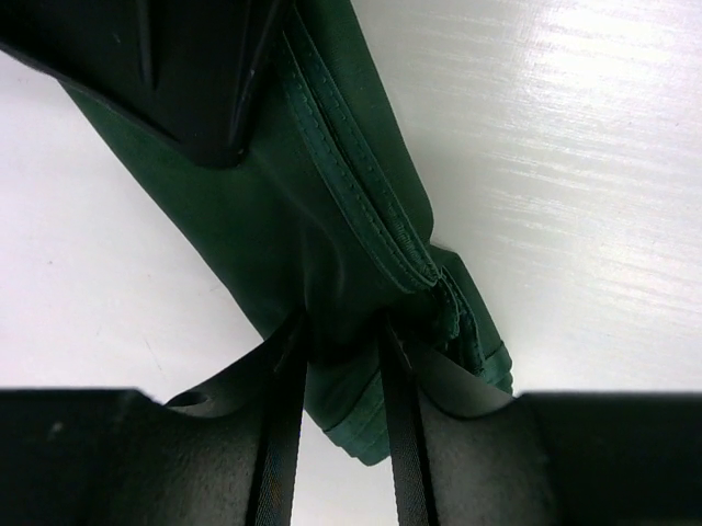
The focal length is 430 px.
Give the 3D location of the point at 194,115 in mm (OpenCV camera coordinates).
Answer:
(-39, -37, 106)

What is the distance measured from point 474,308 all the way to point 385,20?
3.49 inches

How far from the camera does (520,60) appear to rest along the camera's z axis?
110 millimetres

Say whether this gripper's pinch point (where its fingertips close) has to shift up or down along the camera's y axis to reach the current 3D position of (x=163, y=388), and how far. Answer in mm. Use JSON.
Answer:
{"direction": "down", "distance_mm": 40}

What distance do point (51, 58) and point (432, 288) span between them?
110mm

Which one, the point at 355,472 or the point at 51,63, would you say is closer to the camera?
the point at 51,63

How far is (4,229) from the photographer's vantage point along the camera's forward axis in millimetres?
179

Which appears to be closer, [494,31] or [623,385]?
[494,31]

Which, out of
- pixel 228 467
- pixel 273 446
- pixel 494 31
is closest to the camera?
pixel 228 467

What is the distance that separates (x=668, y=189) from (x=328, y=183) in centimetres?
9.3

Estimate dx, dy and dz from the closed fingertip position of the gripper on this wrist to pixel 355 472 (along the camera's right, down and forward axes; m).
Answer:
(0.005, 0.078, 0.048)

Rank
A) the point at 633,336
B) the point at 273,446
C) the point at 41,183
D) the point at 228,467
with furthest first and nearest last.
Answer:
the point at 41,183 → the point at 633,336 → the point at 273,446 → the point at 228,467

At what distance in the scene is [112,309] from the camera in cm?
18.6

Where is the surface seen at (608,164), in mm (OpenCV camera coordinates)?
(70, -28, 117)

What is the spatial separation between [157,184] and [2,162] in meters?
0.074

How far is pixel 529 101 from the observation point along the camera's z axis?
0.374ft

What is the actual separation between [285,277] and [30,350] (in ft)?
0.510

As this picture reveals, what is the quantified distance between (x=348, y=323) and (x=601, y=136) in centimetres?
9.0

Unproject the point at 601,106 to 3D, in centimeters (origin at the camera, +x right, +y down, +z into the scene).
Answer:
(6.5, -4.1, 11.1)

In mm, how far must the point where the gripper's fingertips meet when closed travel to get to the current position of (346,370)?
18

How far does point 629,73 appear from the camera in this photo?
0.349 ft

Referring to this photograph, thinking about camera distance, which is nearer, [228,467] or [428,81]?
[228,467]

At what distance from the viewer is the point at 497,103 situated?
11.6cm

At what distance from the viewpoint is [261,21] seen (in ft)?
0.272

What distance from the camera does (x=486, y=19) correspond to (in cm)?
10.8

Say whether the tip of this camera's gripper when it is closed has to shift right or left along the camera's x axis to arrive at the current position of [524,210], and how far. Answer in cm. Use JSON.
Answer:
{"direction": "right", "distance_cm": 5.5}

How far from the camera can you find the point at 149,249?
0.167 meters
